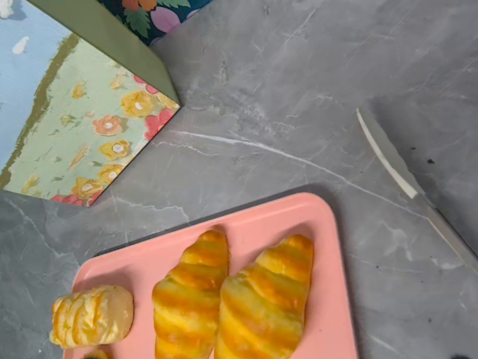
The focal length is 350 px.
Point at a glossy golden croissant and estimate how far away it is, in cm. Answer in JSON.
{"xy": [264, 296], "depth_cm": 28.2}
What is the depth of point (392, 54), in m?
0.338
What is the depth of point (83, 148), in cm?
44.2
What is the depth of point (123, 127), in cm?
45.2
